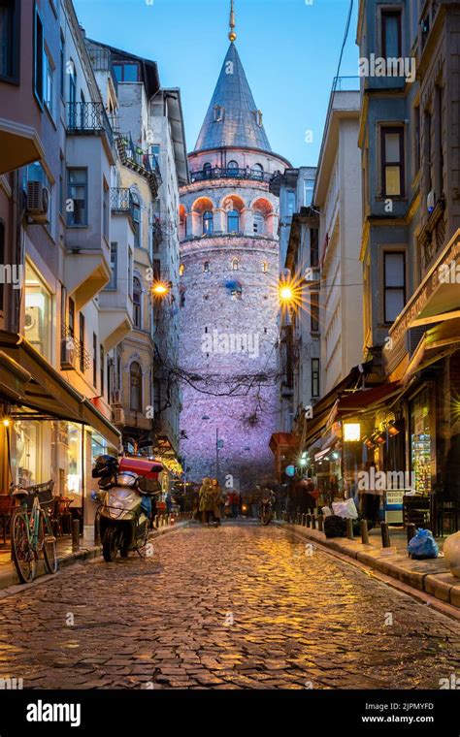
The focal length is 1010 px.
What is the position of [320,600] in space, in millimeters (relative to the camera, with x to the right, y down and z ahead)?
(833, 2134, 9234)

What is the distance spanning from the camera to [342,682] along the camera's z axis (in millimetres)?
5203

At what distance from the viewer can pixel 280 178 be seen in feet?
228

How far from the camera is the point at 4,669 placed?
5.73 m

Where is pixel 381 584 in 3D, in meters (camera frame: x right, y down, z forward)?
(1.67, 2.38, 11.08)

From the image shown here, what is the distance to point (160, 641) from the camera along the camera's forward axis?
6.69m

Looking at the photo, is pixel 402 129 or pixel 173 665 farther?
pixel 402 129

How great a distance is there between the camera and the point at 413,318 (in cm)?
1752

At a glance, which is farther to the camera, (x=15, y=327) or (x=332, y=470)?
(x=332, y=470)

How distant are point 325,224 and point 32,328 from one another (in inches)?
909

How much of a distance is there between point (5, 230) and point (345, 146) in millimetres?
19632

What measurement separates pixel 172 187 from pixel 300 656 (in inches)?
2444

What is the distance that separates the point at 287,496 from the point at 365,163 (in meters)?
24.6

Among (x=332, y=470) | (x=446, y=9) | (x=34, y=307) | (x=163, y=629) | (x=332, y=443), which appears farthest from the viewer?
(x=332, y=470)

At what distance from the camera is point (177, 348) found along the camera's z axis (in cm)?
7662

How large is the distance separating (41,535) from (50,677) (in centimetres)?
678

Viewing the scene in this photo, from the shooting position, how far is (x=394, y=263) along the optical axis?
26.1m

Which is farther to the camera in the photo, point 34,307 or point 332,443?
point 332,443

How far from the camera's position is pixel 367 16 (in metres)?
27.0

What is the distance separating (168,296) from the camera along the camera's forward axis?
59094 mm

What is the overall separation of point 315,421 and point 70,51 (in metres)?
12.0

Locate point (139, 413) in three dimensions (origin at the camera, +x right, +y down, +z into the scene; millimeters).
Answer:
(-3997, 1988, 44312)

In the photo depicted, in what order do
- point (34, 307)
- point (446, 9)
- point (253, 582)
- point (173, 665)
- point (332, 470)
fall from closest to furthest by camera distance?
point (173, 665) → point (253, 582) → point (446, 9) → point (34, 307) → point (332, 470)
